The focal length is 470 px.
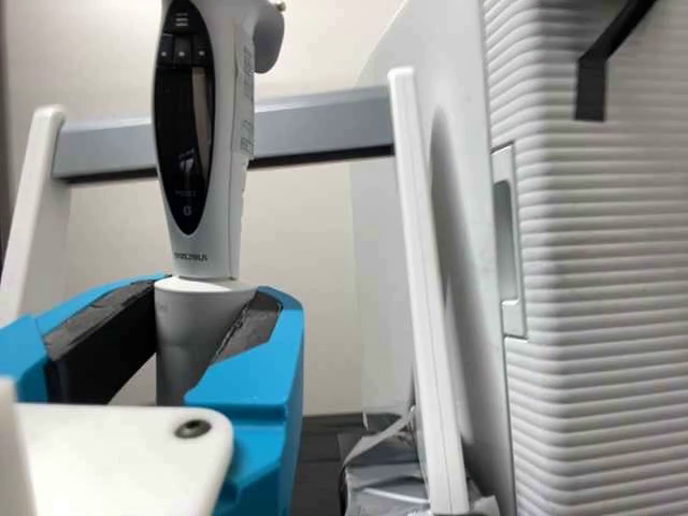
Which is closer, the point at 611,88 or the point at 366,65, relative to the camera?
the point at 611,88

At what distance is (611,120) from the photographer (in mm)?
254

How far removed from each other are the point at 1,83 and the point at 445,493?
4.111ft

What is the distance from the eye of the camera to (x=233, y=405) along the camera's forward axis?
73 mm

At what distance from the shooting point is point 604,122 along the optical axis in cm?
25.3

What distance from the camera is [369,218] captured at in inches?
21.33

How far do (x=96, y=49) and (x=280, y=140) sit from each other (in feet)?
3.09

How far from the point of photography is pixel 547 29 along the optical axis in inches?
9.87

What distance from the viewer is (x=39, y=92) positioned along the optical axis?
104.5cm

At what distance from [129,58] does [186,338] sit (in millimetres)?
1110

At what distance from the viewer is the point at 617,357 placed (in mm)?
251

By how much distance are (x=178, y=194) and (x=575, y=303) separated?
0.21 metres

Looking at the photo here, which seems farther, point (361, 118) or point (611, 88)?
point (361, 118)

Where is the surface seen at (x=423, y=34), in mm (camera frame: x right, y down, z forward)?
(62, -176, 371)

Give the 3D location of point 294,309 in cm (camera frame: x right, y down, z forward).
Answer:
(-1.2, 1.2, 11.6)

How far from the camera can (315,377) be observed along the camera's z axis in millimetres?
920

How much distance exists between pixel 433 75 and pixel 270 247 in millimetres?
648

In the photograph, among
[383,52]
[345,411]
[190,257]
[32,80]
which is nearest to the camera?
[190,257]

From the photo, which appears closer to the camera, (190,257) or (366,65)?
(190,257)

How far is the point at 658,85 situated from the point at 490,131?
88mm

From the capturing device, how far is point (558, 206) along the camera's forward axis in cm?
24.9

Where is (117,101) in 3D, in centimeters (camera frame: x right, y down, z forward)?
(-49.1, -34.2, 103.1)

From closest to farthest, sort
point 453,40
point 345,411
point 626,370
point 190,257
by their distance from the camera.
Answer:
1. point 190,257
2. point 626,370
3. point 453,40
4. point 345,411
